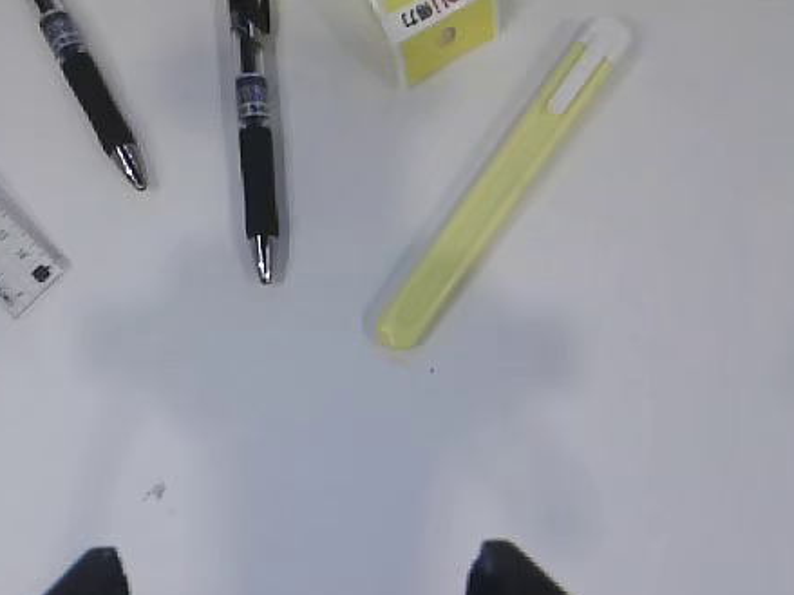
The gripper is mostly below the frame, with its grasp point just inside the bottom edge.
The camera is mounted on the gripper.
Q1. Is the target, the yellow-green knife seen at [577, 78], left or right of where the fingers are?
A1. Right

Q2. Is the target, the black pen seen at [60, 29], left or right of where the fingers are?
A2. Left

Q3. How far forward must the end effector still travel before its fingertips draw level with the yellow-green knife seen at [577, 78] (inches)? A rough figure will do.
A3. 8 in

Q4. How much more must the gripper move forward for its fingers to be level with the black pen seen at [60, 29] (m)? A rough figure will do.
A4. 0.25 m

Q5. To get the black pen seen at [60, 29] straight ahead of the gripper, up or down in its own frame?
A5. Up

